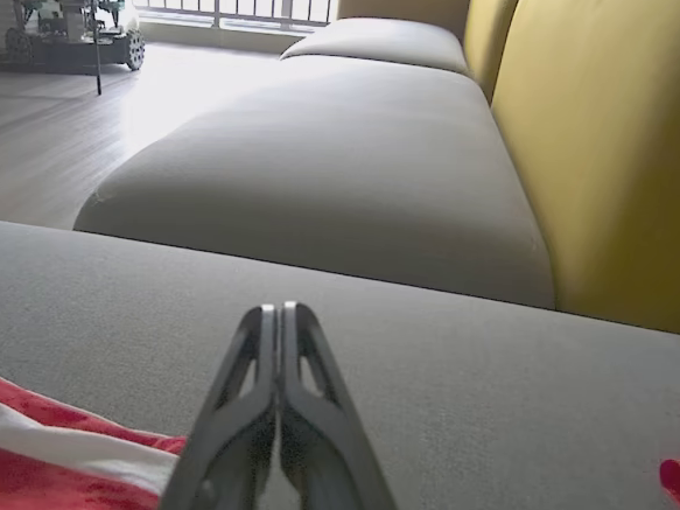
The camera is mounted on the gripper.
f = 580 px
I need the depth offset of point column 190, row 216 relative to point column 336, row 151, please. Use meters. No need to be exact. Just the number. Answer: -0.14
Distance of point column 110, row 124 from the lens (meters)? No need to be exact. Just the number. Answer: 1.90
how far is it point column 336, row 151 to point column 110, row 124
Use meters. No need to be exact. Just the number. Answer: 1.40
